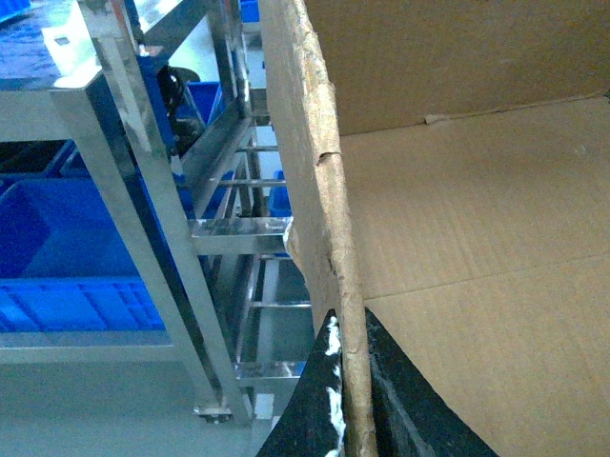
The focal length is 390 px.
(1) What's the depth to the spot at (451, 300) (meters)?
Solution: 0.273 meters.
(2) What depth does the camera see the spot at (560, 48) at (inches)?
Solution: 11.5 inches.
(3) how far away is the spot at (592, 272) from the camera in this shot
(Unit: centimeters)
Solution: 28.2 centimeters.
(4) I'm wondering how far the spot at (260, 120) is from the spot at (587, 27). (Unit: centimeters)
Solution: 88.6 centimeters.
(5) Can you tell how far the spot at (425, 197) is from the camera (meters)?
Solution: 0.313 meters.
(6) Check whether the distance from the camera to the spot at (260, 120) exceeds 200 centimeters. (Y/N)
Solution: N.
